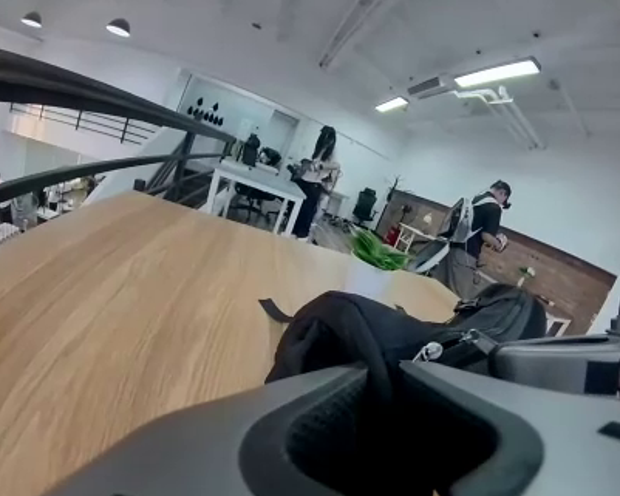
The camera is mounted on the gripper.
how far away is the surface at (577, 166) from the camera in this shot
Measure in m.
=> Its depth is about 1.58 m.
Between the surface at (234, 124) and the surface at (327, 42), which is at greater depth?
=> The surface at (234, 124) is more distant.
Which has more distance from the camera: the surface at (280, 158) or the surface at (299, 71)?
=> The surface at (280, 158), by depth.
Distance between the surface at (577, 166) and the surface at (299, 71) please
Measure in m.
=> 5.84 m
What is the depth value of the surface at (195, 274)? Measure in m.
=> Approximately 0.41 m.
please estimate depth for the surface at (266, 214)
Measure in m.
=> I'd say 3.88 m.
